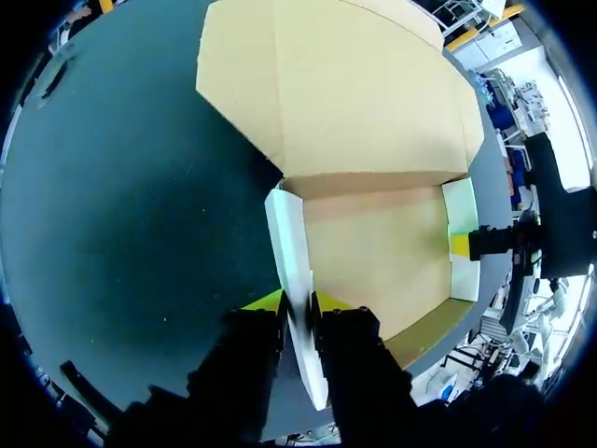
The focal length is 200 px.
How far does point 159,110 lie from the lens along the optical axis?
0.10 metres

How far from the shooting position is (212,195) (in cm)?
11.2

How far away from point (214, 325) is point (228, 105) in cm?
12.4

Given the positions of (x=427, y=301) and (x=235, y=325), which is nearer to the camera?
(x=235, y=325)

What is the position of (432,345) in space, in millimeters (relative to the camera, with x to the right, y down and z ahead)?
(118, 113, 118)

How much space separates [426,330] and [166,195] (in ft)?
0.80

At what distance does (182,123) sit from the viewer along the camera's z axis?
0.350ft

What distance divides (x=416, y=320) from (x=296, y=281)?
0.15m

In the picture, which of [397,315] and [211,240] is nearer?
[211,240]

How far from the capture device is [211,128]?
0.369 feet

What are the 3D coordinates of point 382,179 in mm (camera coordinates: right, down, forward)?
(50, -24, 110)

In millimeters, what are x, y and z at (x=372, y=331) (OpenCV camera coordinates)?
(30, 46, 67)

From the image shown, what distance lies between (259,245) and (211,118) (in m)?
0.09

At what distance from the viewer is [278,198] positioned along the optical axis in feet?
0.31

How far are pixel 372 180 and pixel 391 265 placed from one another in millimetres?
77

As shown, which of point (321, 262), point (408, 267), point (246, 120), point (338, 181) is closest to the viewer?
point (246, 120)

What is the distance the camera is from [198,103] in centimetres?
11.0

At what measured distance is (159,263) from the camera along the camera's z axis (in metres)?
0.10

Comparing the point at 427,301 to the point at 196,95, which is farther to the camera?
the point at 427,301

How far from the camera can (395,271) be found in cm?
14.6

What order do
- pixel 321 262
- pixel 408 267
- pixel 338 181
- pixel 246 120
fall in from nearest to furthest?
pixel 246 120 < pixel 338 181 < pixel 321 262 < pixel 408 267

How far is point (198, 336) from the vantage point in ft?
0.33

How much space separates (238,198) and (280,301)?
65 mm
